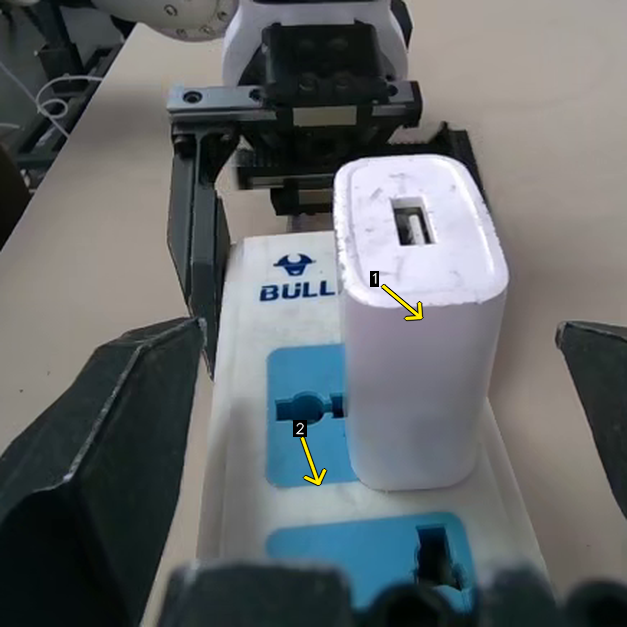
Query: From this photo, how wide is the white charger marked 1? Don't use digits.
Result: two centimetres
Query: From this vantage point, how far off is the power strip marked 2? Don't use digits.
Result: ten centimetres
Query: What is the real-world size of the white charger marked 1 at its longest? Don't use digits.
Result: six centimetres
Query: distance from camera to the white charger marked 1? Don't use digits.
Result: eight centimetres
